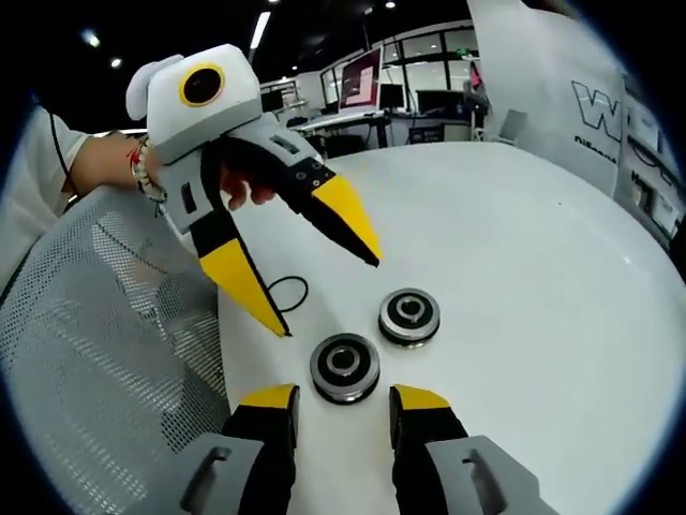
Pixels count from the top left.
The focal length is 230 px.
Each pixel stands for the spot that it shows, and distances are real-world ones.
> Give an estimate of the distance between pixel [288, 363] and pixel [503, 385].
Roughly 149 mm.
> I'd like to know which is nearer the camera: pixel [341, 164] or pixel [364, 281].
Going with pixel [364, 281].
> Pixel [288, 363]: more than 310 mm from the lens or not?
No.
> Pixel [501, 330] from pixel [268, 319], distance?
The distance is about 161 mm.
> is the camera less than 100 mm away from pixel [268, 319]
Yes.
